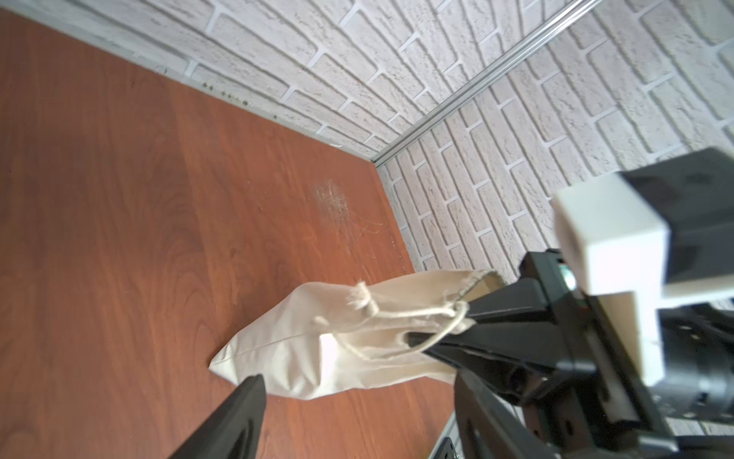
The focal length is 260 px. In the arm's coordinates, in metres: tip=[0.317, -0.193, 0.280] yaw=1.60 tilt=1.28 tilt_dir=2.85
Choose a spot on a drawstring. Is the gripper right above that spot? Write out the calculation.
Drawstring: at (455, 310)
Going straight down, the gripper lands at: (151, 427)
Gap right in the picture ≈ 0.057 m
Gap up in the picture ≈ 0.039 m
Picture right, in the arm's axes = (cos(yaw), sin(yaw)) = (cos(1.60), sin(1.60)) = (-0.029, 1.000)
Picture up, in the arm's axes = (-sin(yaw), cos(yaw)) = (-1.000, -0.029)
Move = gap right × picture right + gap up × picture up = 0.057 × (-0.029, 1.000) + 0.039 × (-1.000, -0.029) = (-0.041, 0.056) m
New position = tip + move = (0.317, -0.193) + (-0.041, 0.056) = (0.276, -0.137) m
Distance to move = √((-0.041)² + 0.056²) = 0.069 m
Lined up (within 0.02 m)? 0.069 ≥ 0.02, so no
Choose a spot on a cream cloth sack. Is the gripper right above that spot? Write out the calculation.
Cream cloth sack: at (325, 345)
Going straight down, the gripper lands at: (151, 427)
Gap right in the picture ≈ 0.054 m
Gap up in the picture ≈ 0.044 m
Picture right, in the arm's axes = (cos(yaw), sin(yaw)) = (cos(1.60), sin(1.60)) = (-0.029, 1.000)
Picture up, in the arm's axes = (-sin(yaw), cos(yaw)) = (-1.000, -0.029)
Move = gap right × picture right + gap up × picture up = 0.054 × (-0.029, 1.000) + 0.044 × (-1.000, -0.029) = (-0.046, 0.053) m
New position = tip + move = (0.317, -0.193) + (-0.046, 0.053) = (0.271, -0.140) m
Distance to move = √((-0.046)² + 0.053²) = 0.070 m
Lined up (within 0.02 m)? 0.070 ≥ 0.02, so no
